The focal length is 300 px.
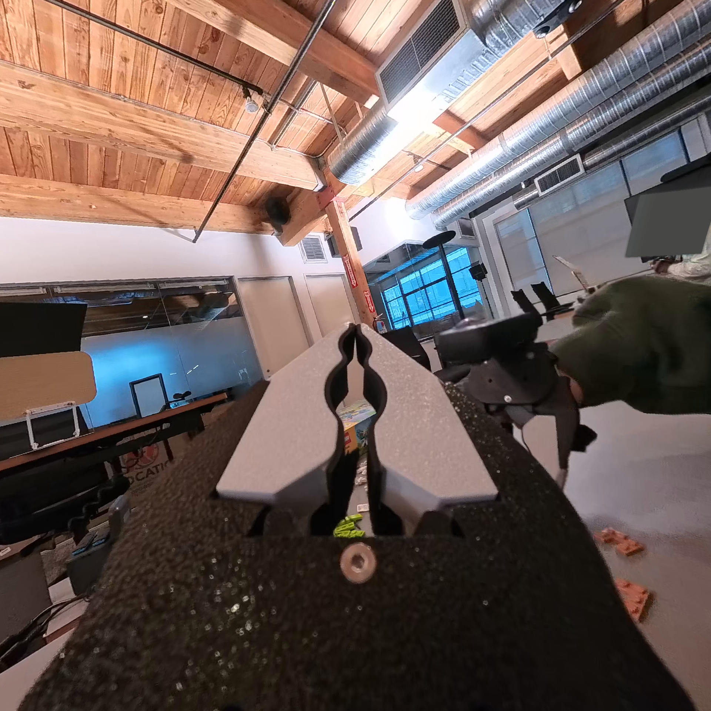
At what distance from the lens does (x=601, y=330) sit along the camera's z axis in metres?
0.28

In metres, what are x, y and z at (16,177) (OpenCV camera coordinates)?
(-3.246, -1.705, 2.853)

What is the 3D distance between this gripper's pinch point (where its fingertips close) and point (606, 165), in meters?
7.05

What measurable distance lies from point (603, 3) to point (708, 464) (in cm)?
485.3

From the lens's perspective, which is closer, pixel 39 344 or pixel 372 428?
pixel 372 428

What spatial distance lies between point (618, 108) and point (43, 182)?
252.38 inches

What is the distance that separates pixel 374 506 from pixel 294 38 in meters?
3.07

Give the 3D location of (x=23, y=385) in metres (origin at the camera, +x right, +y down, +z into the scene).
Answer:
(-1.296, 0.118, 1.166)

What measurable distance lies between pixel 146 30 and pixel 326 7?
1341 millimetres

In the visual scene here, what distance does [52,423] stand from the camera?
196.2cm

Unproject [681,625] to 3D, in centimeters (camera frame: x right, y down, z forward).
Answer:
(17.7, 14.7, 16.2)

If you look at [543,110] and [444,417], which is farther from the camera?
[543,110]

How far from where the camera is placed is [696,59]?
10.210 ft

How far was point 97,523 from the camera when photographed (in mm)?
2049

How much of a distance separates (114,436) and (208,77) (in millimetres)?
2924

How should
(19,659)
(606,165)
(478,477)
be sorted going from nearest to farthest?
1. (478,477)
2. (19,659)
3. (606,165)

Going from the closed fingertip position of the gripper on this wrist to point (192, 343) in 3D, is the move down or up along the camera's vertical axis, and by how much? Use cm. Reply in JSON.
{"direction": "up", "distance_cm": 13.2}

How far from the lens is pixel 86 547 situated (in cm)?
39.4

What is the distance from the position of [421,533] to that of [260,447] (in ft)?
0.14

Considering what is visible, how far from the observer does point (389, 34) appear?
102.27 inches

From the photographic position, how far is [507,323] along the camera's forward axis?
0.764 feet

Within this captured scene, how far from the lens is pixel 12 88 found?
2026 millimetres

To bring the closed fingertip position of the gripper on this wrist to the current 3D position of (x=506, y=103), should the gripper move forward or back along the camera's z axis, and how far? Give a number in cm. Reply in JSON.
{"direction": "forward", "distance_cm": 382.4}

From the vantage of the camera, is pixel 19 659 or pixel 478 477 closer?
pixel 478 477

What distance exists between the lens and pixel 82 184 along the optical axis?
3.17m

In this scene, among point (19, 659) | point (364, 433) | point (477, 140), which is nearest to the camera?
point (19, 659)

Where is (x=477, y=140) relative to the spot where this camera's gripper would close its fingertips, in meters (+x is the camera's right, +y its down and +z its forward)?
(1.800, -3.147, 4.236)
